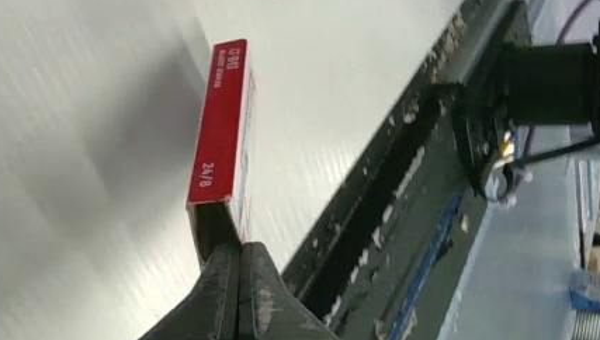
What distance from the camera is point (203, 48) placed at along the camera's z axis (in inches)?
7.68

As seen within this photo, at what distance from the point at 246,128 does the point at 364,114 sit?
5.55 inches

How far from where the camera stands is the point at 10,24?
0.135 metres

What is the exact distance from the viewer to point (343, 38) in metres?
0.278

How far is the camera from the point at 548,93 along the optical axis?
1.465 ft

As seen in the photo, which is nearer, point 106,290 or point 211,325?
point 211,325

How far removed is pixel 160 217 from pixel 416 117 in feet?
0.737

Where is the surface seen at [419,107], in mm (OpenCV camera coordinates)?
(71, -37, 372)

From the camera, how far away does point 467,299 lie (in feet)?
1.469

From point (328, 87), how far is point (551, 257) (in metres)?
0.569

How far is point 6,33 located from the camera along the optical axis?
13.4cm

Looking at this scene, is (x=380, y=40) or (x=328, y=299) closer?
(x=328, y=299)

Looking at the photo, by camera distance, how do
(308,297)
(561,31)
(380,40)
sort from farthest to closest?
(561,31) → (380,40) → (308,297)

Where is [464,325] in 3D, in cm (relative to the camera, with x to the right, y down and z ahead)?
(11.7, 11.2, 44.5)

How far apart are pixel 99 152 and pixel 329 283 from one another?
15.1 cm

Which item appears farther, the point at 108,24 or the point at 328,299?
the point at 328,299

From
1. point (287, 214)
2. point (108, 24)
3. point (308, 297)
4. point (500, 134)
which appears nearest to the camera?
point (108, 24)

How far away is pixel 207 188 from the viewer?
0.444ft

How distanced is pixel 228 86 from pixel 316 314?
14.0cm

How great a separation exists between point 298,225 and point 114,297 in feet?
0.325

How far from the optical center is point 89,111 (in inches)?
6.14

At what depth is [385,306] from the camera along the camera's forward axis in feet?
1.068

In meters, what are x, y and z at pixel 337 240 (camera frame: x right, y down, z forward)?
(0.018, 0.034, 0.297)
